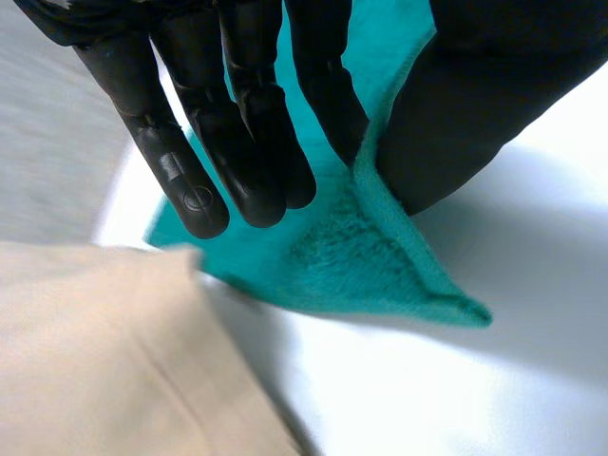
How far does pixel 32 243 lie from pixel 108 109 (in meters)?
0.26

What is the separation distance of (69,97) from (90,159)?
0.339ft

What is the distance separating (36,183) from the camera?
599 mm

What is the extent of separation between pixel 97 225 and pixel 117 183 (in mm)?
82

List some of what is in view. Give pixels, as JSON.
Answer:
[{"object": "beige cloth", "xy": [105, 361]}]

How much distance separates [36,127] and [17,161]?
61 millimetres

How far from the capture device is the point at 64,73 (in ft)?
1.99

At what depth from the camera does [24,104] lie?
1.896 ft

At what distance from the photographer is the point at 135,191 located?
0.59 meters

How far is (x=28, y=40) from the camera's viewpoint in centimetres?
57.4

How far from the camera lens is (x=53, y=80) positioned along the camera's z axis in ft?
1.96

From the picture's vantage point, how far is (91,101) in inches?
25.04

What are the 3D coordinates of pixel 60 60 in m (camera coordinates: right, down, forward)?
(-0.398, -0.278, 0.601)

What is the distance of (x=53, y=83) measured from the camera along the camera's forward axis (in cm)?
59.9

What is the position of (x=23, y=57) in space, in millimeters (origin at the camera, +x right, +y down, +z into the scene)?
(-435, -269, 572)
